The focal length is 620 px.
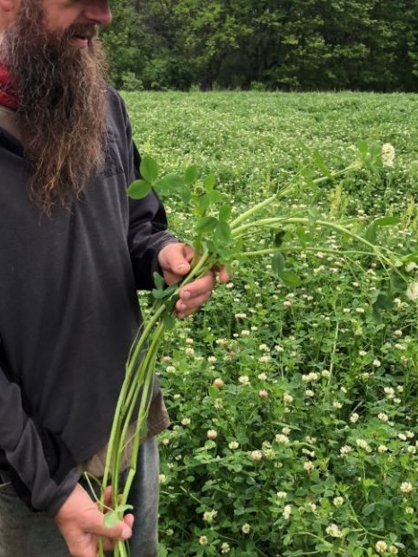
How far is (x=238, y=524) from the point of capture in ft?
7.81

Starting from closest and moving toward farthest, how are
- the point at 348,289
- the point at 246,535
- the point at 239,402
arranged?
the point at 246,535 → the point at 239,402 → the point at 348,289

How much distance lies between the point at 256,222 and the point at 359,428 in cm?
150

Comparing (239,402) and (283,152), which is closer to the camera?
(239,402)

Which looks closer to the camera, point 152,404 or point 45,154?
point 45,154

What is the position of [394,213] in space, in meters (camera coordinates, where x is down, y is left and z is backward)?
(-0.68, -1.89, -6.47)

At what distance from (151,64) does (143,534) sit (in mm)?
42352

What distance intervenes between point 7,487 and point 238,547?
3.60 ft

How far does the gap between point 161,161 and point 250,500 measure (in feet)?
22.9

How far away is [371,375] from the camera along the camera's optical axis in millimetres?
3224

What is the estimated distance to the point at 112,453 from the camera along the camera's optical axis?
1.62 metres

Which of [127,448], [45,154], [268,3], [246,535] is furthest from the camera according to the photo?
[268,3]

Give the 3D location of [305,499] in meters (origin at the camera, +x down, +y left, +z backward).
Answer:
(0.79, -0.34, -2.30)

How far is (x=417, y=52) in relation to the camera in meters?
40.7

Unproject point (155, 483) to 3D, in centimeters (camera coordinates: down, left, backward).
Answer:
(68, 18, -208)

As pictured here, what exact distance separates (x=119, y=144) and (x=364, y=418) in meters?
1.86

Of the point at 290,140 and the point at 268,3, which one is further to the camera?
the point at 268,3

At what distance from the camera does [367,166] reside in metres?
1.68

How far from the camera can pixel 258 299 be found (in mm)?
4081

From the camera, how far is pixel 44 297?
1544 millimetres

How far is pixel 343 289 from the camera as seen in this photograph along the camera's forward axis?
154 inches

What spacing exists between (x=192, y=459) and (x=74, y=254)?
4.41 ft

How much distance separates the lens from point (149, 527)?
2.01m
